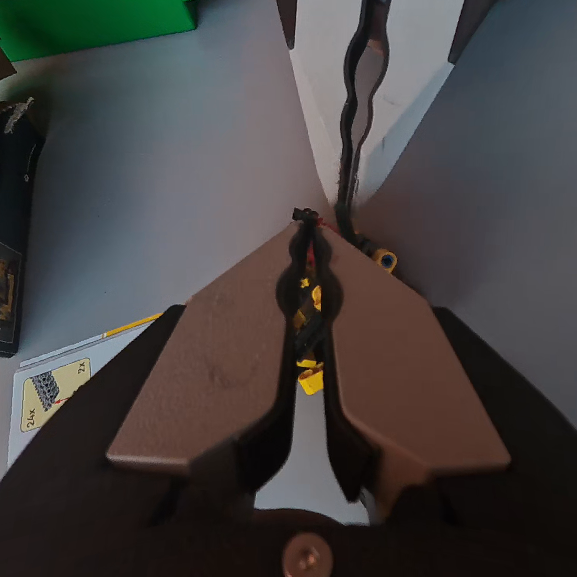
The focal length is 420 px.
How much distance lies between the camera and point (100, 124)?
0.28 m

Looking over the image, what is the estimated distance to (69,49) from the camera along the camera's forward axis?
29.5 cm

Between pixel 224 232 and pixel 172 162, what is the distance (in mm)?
61

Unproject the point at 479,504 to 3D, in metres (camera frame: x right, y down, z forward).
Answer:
(0.027, 0.030, 0.059)

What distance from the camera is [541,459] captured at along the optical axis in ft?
0.21

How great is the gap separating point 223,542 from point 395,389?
3.7cm

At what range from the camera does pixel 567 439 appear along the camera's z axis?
66 millimetres

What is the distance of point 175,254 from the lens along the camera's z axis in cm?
24.9

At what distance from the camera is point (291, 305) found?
0.352 feet

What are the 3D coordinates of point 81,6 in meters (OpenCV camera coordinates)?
(-0.126, -0.175, 0.259)

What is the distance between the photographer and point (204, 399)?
0.250 ft

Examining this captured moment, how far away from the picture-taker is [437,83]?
0.467 ft

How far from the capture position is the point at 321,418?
0.703 feet

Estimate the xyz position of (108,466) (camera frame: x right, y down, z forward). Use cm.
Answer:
(-2.7, 2.7, 6.7)
